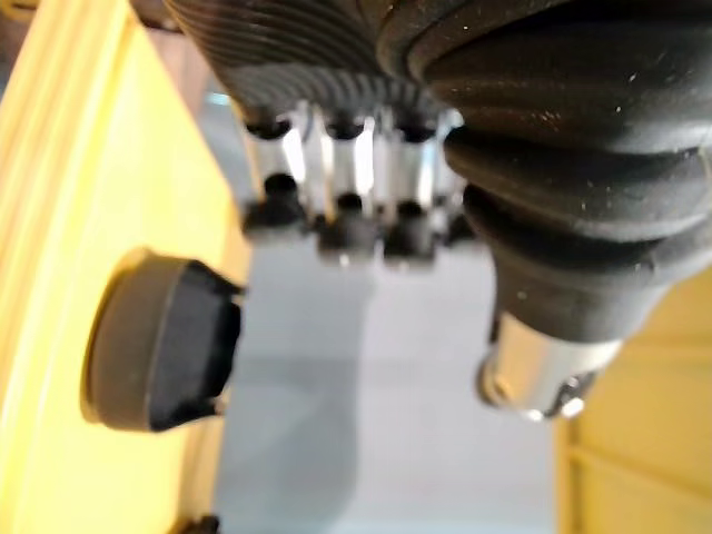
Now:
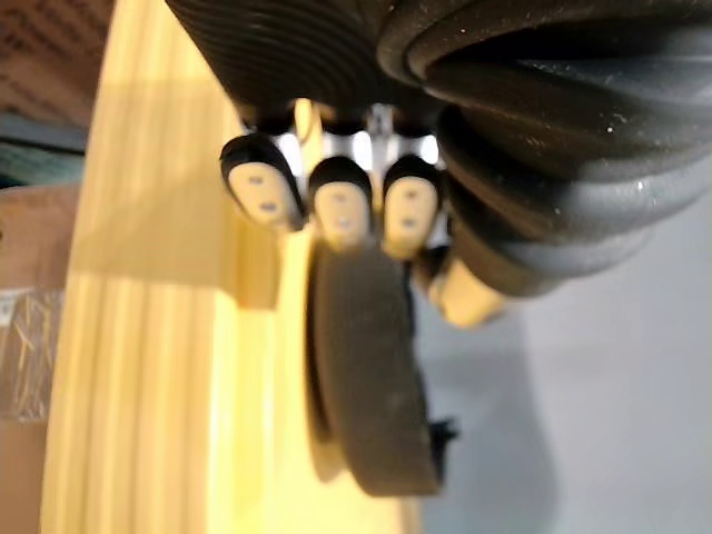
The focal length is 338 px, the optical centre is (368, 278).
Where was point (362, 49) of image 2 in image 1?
on the gripper
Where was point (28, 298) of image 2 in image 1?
out of view
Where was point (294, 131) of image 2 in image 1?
on the gripper
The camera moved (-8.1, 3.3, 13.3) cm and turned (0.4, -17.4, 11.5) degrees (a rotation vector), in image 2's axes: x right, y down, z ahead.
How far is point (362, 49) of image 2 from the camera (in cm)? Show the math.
Match in image 1: it moves with the camera, so can't triangulate
Estimated depth ~ 6.7 cm
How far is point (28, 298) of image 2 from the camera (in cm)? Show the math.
Match in image 1: out of view, so can't triangulate
Estimated depth ~ 27.3 cm
